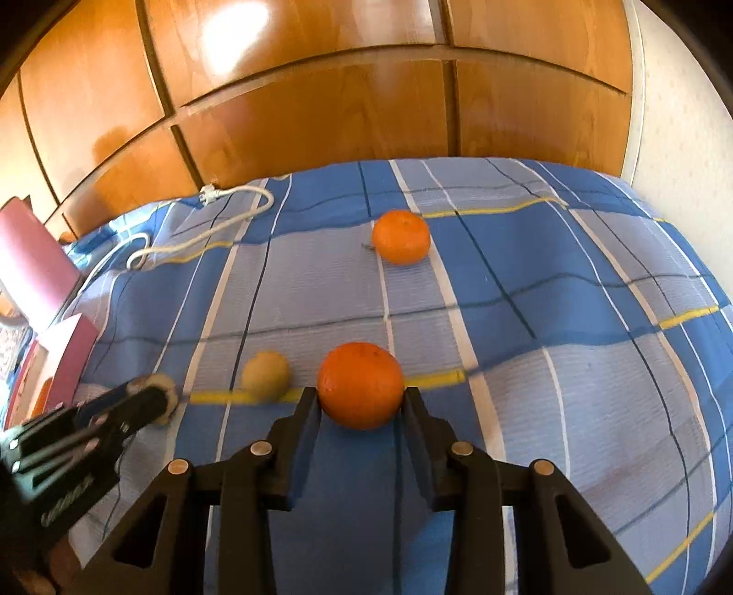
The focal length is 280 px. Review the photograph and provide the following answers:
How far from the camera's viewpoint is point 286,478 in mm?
68

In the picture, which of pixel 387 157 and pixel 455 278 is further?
pixel 387 157

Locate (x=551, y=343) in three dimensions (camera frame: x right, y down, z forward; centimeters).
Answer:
(10.6, 1.3, 13.0)

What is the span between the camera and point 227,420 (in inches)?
5.40

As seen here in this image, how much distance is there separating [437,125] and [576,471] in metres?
0.407

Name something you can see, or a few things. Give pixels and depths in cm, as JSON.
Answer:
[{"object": "wooden wardrobe", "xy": [320, 115], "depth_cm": 30.0}, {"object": "small pale yellow fruit", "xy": [265, 375], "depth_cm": 13.4}]

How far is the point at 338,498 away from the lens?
0.342ft

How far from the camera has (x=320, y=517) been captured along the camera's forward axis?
0.099 m

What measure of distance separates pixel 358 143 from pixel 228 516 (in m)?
0.407

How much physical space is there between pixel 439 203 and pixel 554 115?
0.307 m

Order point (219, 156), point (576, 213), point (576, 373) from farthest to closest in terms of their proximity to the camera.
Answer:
point (219, 156) → point (576, 213) → point (576, 373)

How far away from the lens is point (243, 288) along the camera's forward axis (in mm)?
209

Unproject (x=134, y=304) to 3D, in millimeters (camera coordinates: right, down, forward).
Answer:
(-233, -16, 222)

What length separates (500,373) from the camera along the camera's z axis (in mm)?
129

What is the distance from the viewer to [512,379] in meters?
0.125

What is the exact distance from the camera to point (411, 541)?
85 millimetres

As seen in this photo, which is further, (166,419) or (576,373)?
(166,419)

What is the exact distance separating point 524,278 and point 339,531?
0.597 feet
